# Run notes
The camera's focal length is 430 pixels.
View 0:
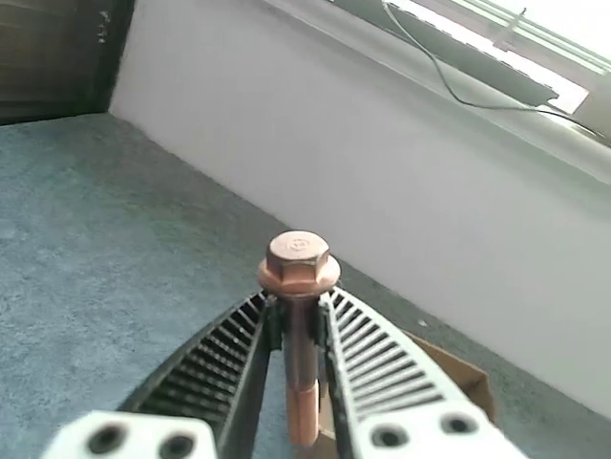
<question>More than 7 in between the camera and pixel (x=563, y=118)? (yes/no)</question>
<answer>Yes.</answer>
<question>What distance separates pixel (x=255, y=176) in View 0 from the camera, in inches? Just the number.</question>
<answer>22.9</answer>
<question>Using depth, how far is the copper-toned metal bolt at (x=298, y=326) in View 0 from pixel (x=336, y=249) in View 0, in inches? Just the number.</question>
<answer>17.8</answer>
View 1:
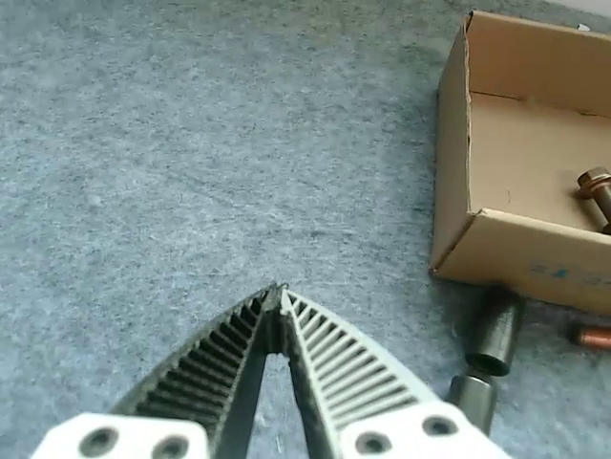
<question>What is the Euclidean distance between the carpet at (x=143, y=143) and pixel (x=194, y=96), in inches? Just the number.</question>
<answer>1.9</answer>
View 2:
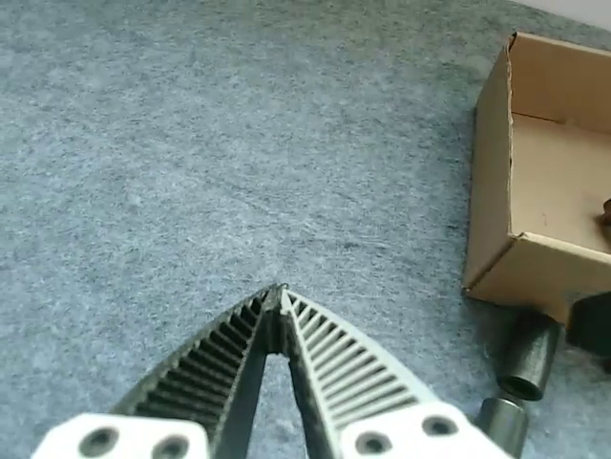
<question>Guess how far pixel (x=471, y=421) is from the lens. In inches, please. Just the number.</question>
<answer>6.9</answer>
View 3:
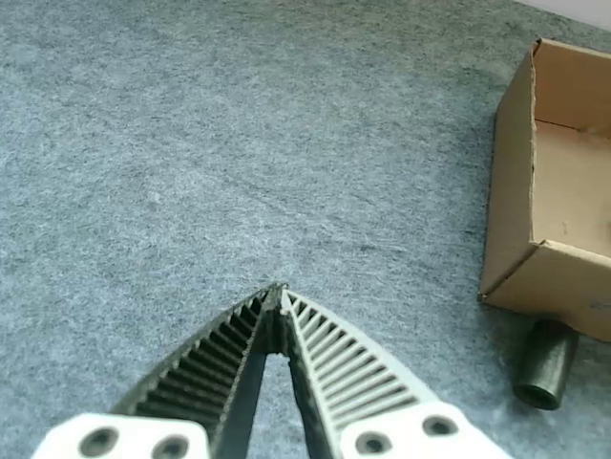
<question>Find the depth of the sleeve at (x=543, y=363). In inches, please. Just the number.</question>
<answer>6.9</answer>
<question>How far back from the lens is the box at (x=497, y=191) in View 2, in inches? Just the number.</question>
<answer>7.7</answer>
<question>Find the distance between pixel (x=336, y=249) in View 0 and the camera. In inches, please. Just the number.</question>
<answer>22.4</answer>
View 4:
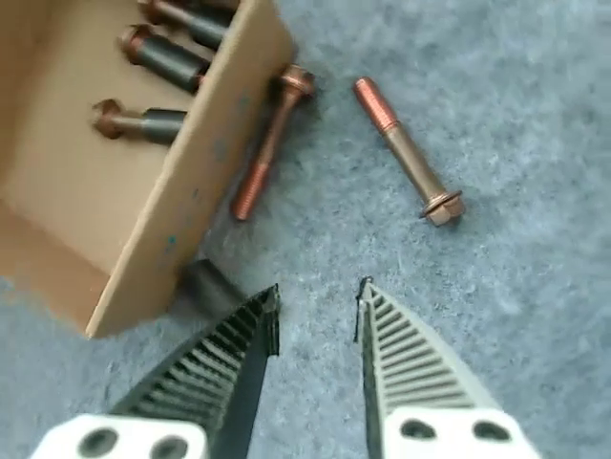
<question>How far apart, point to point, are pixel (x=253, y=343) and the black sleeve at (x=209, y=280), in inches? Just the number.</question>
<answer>4.2</answer>
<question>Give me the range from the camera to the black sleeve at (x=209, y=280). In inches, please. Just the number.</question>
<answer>8.2</answer>
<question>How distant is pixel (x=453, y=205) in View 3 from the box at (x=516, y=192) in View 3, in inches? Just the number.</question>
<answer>1.6</answer>
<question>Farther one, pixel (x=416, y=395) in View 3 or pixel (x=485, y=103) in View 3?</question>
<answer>pixel (x=485, y=103) in View 3</answer>
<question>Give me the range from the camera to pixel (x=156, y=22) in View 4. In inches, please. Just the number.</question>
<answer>8.8</answer>
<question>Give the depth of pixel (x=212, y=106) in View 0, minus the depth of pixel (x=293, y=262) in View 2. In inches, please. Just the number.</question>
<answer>14.1</answer>
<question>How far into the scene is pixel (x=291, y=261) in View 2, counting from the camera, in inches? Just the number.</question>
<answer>8.4</answer>
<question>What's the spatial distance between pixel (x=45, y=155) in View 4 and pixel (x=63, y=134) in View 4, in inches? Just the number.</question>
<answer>0.7</answer>
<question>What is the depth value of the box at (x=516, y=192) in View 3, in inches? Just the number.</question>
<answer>7.9</answer>
